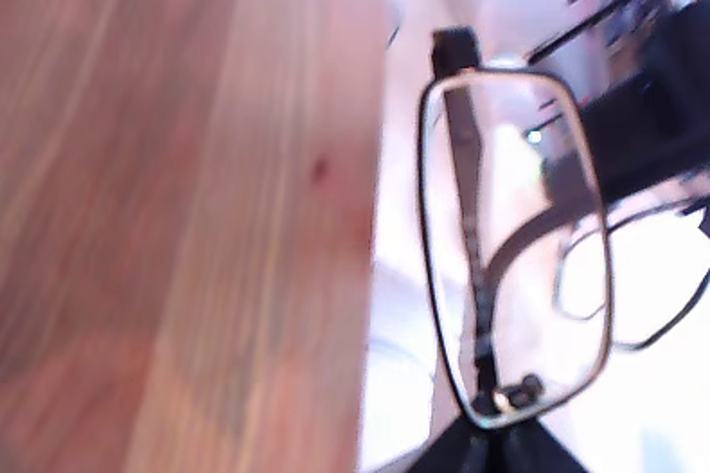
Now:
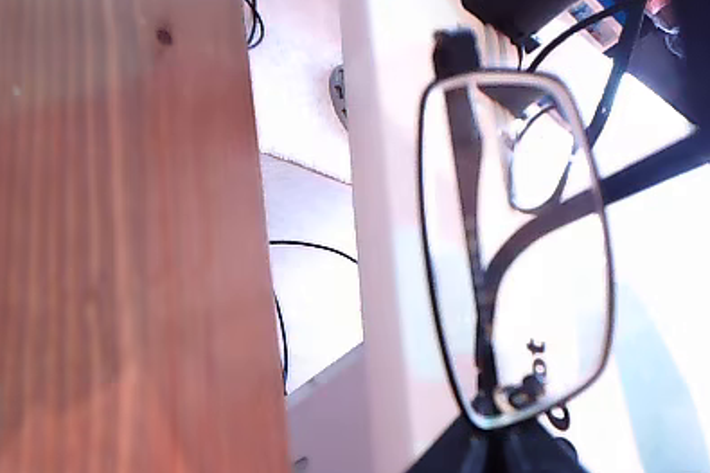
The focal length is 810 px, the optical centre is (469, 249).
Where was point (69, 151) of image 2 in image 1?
[239, 253]
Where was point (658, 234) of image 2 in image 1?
[705, 393]
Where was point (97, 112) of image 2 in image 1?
[263, 225]
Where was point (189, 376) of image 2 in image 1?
[293, 442]
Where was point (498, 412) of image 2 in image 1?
moved
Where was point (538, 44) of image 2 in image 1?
[618, 207]
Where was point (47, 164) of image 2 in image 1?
[223, 261]
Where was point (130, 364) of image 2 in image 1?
[254, 423]
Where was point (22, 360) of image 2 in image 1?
[182, 406]
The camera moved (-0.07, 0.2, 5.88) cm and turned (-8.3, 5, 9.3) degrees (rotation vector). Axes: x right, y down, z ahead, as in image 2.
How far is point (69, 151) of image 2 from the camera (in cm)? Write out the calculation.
Same point in image 1: (239, 253)
Lens distortion: small
Without the rotation = (239, 253) rotated by (8.3, -5, -9.3) degrees = (153, 178)
Disparity in x = 153 - 69 = 84 px
Pixels from centre = 153 - 469 = -316 px
Depth = (focal length * move right - pixels from centre * move ahead) / disparity = (810 * (-0.07) - (-316) * 5.88) / 84 = (-56.7 - (-1858.08)) / 84 = 1801.38 / 84 = 21.4 cm
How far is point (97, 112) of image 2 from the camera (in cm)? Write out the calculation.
Same point in image 1: (263, 225)
Lens distortion: small
Without the rotation = (263, 225) rotated by (8.3, -5, -9.3) degrees = (172, 146)
Disparity in x = 172 - 97 = 75 px
Pixels from centre = 172 - 469 = -297 px
Depth = (focal length * move right - pixels from centre * move ahead) / disparity = (810 * (-0.07) - (-297) * 5.88) / 75 = (-56.7 - (-1746.36)) / 75 = 1689.66 / 75 = 22.5 cm
